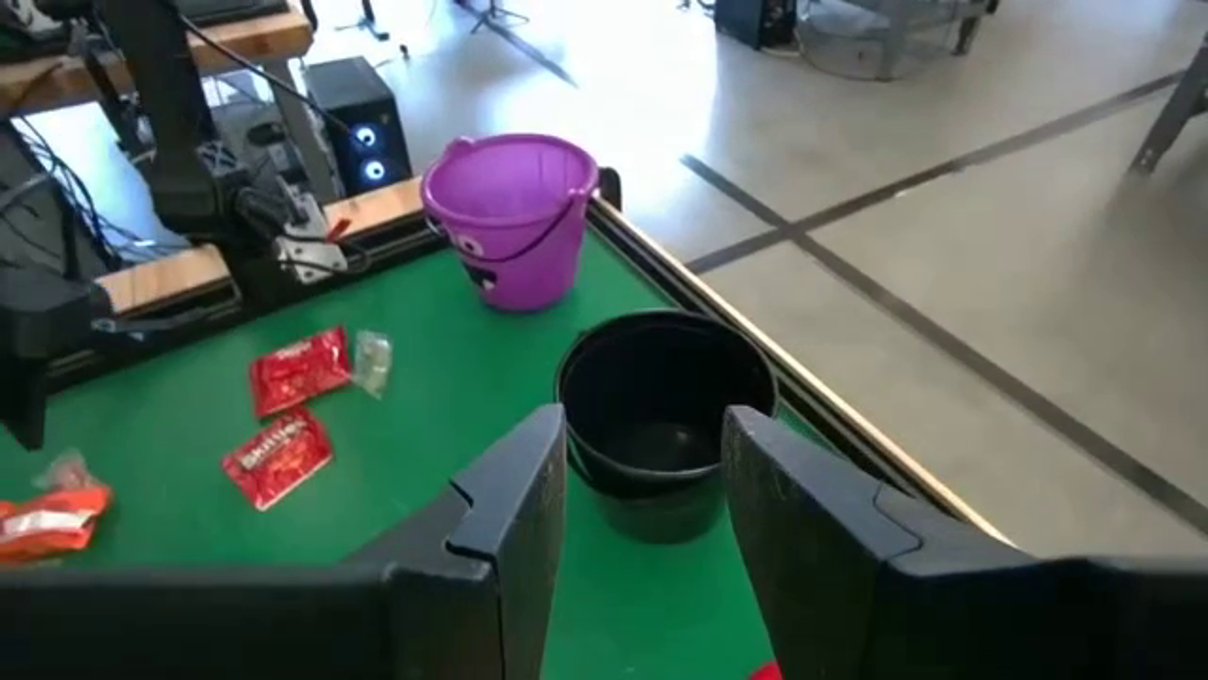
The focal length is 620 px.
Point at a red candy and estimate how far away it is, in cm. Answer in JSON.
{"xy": [304, 369], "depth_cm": 57.7}
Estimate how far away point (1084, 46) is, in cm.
327.2
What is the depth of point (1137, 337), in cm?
171.3
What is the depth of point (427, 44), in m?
3.81
